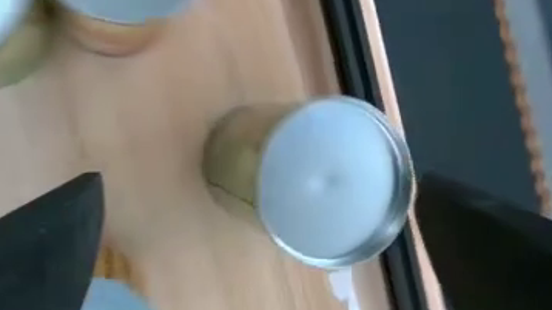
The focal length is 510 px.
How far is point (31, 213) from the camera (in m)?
0.084
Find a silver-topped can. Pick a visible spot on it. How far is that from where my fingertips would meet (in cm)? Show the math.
Where the fingertips would meet: pixel (273, 202), depth ~ 10.9 cm
Silver-topped can: pixel (329, 179), depth ~ 19.9 cm
Ahead = object depth - fingertip depth = 19.9 - 10.9 = 9.0 cm
Right of the fingertips ~ 3.1 cm
Down from the fingertips ~ 0.6 cm
Distance = sqrt(ahead**2 + right**2 + down**2) = sqrt(9.0**2 + 3.1**2 + 0.6**2) = 9.5 cm
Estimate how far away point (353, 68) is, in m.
0.336
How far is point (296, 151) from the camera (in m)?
0.197
